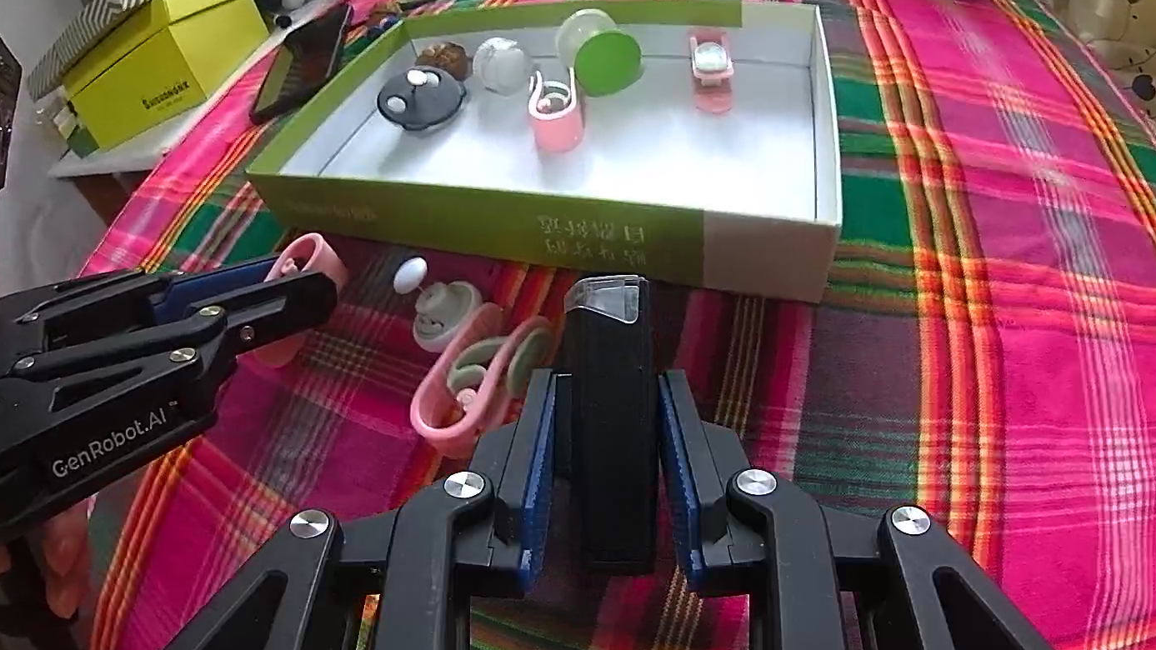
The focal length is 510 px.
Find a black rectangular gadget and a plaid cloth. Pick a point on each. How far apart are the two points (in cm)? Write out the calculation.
Black rectangular gadget: at (608, 415), depth ≈ 10.3 cm
Plaid cloth: at (1023, 366), depth ≈ 12.1 cm
Difference across the image ≈ 13.4 cm
Depth difference = 12.1 - 10.3 = 1.8 cm
Straight-line distance = √(difference across the image² + depth difference²) = √(13.4² + 1.8²) = 13.5 cm
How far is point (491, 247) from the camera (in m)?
0.178
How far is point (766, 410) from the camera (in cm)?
13.4
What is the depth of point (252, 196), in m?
0.250
